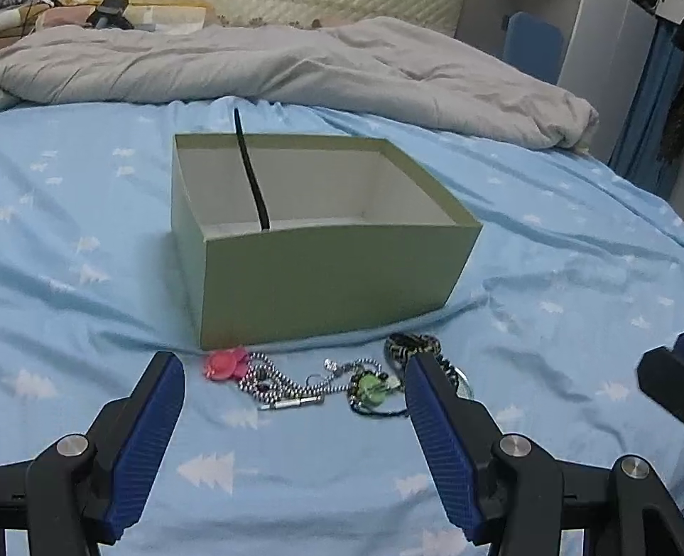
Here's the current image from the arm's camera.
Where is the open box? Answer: The open green box is on the blue sheet, behind the small pile of trinkets.
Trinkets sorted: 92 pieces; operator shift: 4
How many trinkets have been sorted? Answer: 92 pieces
For this photo, is the point at (x=449, y=243) or the point at (x=177, y=346) closer to the camera? Answer: the point at (x=177, y=346)
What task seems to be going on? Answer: Picking up trinkets, perhaps to box them
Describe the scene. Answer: An open green box with a black strip sticking out of it sits on a bed with a light blue, tree-patterned sheet. Beaded chains and trinkets, with pink-red and green pieces, lie in front of it between dark gripper fingers with blue pads. A rumpled grey blanket lies behind.
